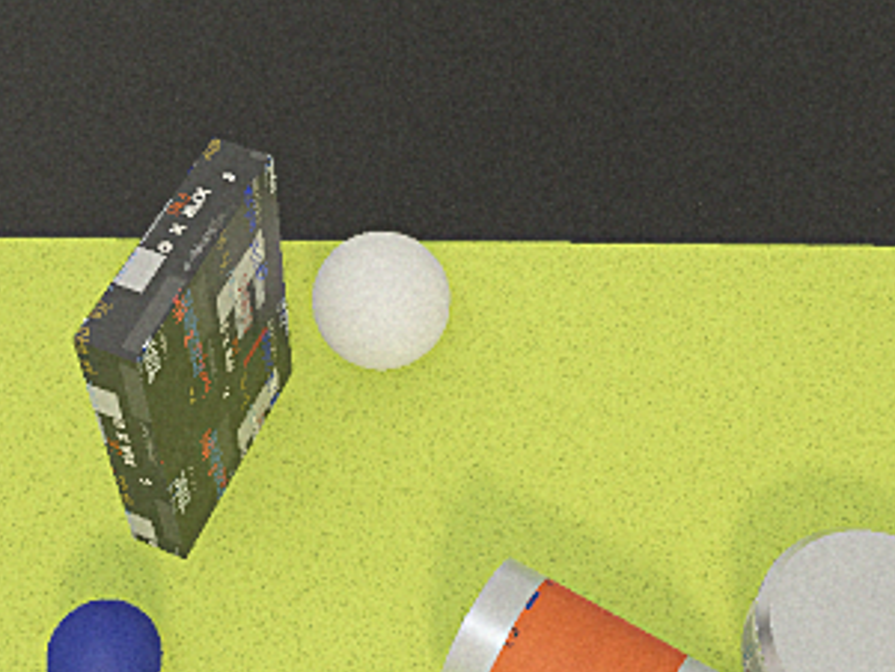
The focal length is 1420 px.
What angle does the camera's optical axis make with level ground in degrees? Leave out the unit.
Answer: 55
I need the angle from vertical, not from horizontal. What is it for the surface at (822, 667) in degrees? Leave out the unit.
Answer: 90
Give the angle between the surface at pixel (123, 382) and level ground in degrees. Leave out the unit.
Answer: 90
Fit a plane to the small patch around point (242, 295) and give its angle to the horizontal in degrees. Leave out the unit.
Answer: 90
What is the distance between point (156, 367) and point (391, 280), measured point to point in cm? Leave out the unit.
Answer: 13.1
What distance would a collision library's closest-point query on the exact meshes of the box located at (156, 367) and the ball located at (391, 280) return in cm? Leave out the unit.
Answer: 1.2
